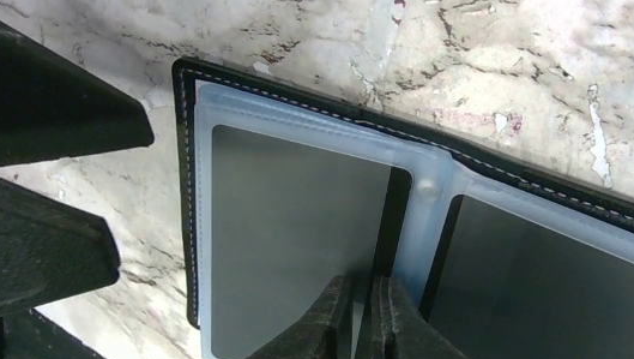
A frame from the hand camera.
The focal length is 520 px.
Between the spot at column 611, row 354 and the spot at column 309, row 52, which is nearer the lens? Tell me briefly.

That would be the spot at column 611, row 354.

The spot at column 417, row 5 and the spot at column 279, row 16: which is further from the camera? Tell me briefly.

The spot at column 279, row 16 is the more distant one.

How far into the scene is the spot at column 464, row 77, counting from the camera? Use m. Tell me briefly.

I'd say 0.121 m.

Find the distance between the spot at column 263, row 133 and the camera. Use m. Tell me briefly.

About 0.140 m from the camera.

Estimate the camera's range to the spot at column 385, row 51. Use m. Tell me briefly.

It's about 0.130 m away.

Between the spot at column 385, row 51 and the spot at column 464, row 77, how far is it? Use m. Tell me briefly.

Looks like 0.021 m.

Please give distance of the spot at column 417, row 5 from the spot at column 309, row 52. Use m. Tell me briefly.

roughly 0.033 m

